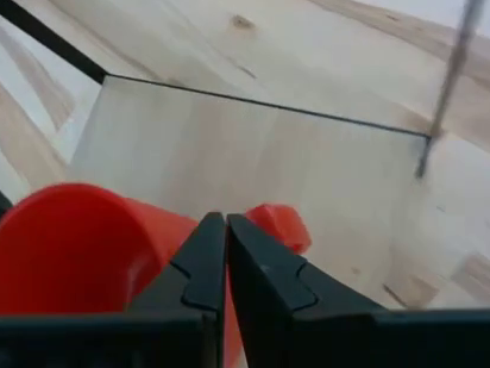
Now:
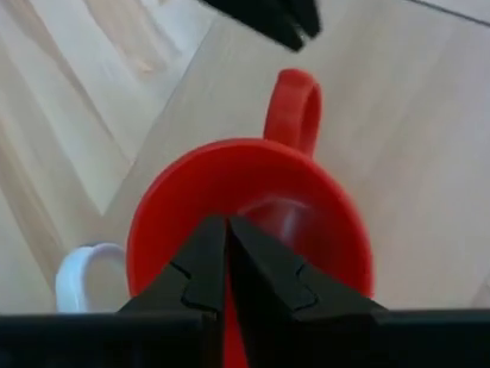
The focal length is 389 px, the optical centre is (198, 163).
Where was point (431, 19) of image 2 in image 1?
[254, 114]
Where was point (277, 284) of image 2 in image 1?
on the gripper
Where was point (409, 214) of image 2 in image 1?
hidden
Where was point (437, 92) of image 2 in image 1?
[270, 183]
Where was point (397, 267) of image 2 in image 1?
out of view
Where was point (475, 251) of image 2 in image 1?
hidden
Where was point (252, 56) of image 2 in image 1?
[111, 174]
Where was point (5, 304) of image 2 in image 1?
out of view
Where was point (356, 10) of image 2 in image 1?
[192, 115]
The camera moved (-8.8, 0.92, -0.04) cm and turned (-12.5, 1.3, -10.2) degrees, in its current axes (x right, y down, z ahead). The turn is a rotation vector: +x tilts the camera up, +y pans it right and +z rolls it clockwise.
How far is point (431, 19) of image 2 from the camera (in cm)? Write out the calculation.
Match in image 1: (254, 114)
Lens distortion: small
Corrected for the turn = (254, 114) rotated by (12.5, -1.3, 10.2) degrees = (264, 35)
Shift in x = 264 − 431 = -167 px
Pixels from centre = 264 − 198 = 66 px
Depth = (focal length × move right − pixels from centre × move ahead) / shift = (389 × (-8.8) − 66 × (-0.04)) / (-167) = (-3423.2 − (-2.64)) / (-167) = -3420.56 / (-167) = 20.5 cm
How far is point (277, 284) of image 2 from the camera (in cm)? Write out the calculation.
Match in image 1: it moves with the camera, so can't triangulate
Depth by eye ≈ 6.8 cm
